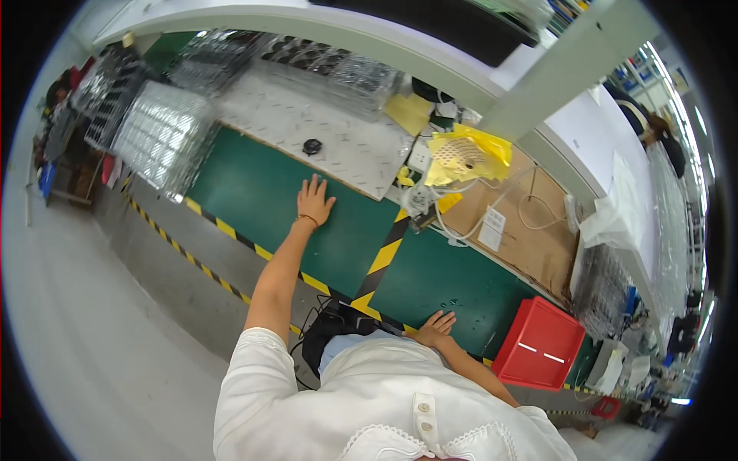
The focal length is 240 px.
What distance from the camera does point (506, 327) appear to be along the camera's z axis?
0.633 m

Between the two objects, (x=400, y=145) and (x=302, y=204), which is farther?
(x=400, y=145)

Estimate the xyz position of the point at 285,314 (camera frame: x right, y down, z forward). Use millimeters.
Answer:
(-119, 119, 335)

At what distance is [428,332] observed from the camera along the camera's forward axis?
55.6 centimetres

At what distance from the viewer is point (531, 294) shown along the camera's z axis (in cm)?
65.0

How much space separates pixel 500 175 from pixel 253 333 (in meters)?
0.383

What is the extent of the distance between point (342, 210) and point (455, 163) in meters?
0.378

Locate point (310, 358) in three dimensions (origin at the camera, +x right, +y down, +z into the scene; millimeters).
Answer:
(-138, 317, 551)

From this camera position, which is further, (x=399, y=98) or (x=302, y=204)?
(x=399, y=98)

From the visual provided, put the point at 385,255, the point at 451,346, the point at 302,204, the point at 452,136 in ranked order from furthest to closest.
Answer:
the point at 385,255, the point at 302,204, the point at 451,346, the point at 452,136

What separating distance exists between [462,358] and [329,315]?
355 mm

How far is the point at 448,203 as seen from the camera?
2.062ft

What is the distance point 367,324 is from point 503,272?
440 millimetres

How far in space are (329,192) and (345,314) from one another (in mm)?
332

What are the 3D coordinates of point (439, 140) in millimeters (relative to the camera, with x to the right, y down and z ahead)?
(101, -129, 287)

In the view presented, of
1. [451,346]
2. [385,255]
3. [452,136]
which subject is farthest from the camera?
[385,255]

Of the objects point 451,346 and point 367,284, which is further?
point 367,284

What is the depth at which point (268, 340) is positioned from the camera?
24.6 centimetres

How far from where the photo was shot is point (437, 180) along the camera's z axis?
342 millimetres

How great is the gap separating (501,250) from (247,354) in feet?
2.297

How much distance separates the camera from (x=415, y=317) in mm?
624

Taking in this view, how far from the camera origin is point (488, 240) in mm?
638

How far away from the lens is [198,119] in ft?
1.651
